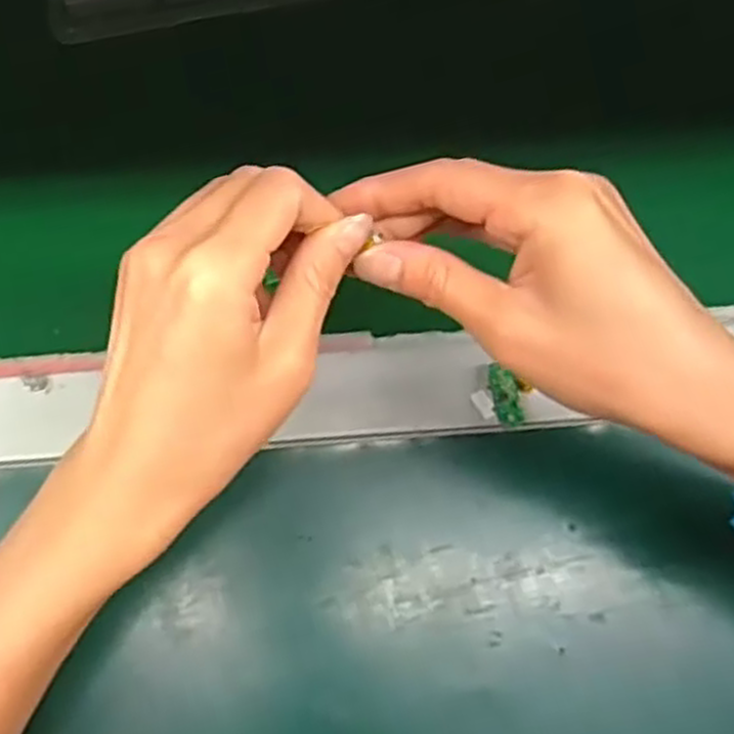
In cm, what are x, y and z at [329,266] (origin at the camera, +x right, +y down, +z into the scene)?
(-1.5, -3.6, 26.9)

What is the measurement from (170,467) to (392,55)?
1.124ft

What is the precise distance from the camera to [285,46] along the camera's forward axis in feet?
1.644

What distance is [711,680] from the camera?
381mm

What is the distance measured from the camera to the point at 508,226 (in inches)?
10.14

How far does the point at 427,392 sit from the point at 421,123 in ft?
0.656

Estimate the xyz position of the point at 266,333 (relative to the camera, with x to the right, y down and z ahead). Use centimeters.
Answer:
(-3.4, -1.3, 25.7)

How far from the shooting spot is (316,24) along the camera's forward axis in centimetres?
49.0

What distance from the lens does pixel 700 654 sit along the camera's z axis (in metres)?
0.383

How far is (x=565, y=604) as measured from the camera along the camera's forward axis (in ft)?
1.240

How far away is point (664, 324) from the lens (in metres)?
0.254

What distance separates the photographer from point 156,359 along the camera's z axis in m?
0.238

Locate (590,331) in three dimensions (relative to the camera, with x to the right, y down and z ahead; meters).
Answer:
(0.062, -0.014, 0.256)

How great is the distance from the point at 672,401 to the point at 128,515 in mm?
160

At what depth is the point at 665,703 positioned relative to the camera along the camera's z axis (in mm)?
375
